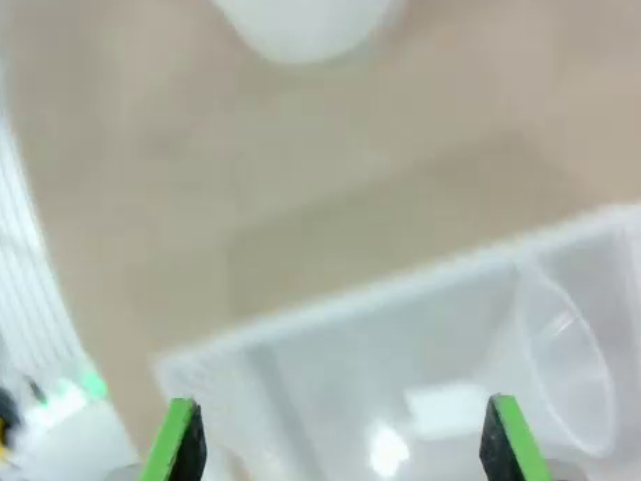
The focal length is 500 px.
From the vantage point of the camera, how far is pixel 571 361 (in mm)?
280

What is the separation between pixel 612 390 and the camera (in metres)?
0.274

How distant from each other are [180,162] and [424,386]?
0.736ft

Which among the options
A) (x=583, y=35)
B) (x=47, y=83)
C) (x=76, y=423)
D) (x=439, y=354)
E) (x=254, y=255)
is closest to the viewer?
(x=583, y=35)

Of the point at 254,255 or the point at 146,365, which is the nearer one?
the point at 254,255

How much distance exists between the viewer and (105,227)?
367mm

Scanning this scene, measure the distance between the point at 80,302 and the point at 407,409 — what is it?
10.99 inches

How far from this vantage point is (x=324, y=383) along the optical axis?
0.333 metres

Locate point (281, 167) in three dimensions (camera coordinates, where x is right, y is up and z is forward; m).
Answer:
(-0.025, 0.046, 0.315)

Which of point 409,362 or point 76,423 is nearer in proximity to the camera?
point 409,362

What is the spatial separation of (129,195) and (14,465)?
13.42 inches

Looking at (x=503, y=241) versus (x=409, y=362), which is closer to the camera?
(x=503, y=241)

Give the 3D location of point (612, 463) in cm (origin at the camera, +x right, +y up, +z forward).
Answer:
(20.4, -15.2, 28.1)

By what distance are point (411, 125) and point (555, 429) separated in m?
0.218

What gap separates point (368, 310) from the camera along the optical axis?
313 millimetres

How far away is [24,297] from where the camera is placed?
1.976ft

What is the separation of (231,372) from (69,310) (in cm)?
16.4

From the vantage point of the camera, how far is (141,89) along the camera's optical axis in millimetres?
338

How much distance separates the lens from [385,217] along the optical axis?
0.985ft

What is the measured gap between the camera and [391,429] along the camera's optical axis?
0.325 metres

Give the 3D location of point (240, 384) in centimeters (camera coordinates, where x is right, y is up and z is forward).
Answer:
(-5.9, -10.6, 35.4)

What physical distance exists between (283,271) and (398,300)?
0.254ft

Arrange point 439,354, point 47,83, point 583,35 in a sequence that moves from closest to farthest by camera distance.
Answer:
point 583,35 < point 439,354 < point 47,83
